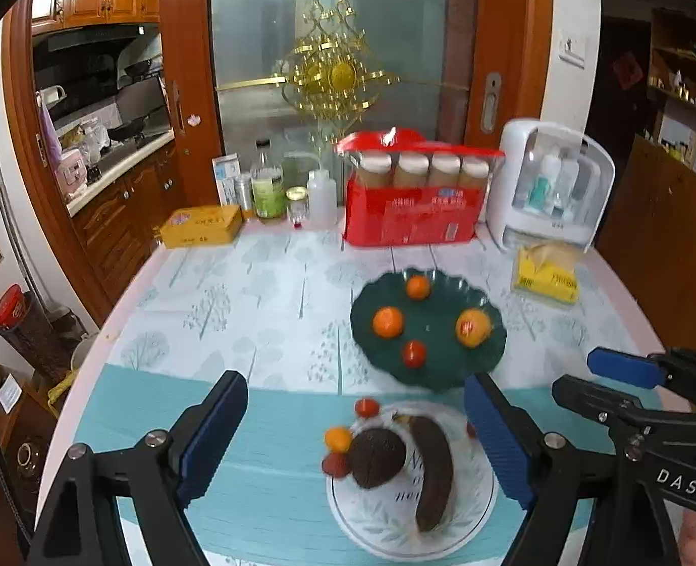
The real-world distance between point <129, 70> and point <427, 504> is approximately 100.2 inches.
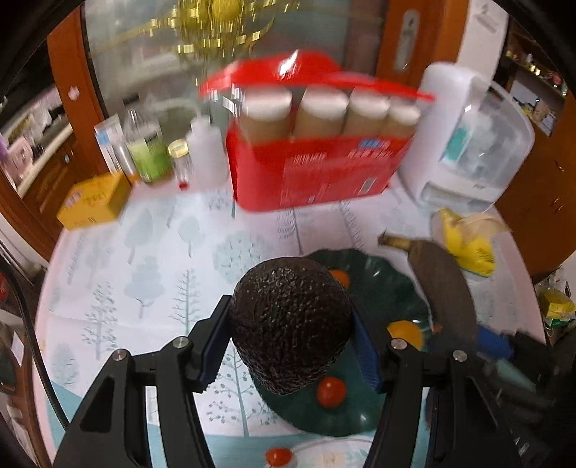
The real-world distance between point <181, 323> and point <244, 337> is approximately 8.1 inches.
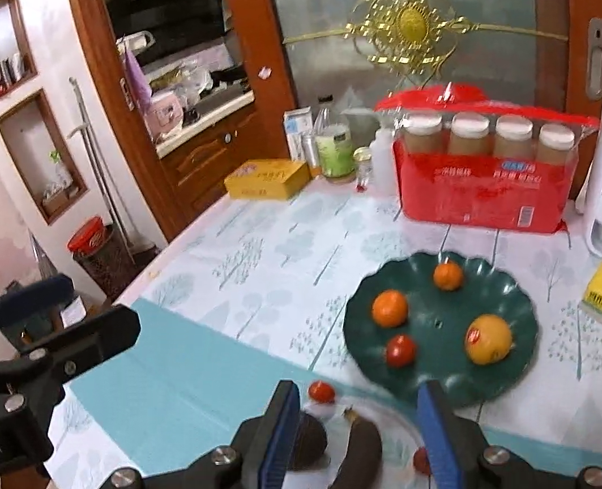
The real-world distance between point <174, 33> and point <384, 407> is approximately 90.9 inches.
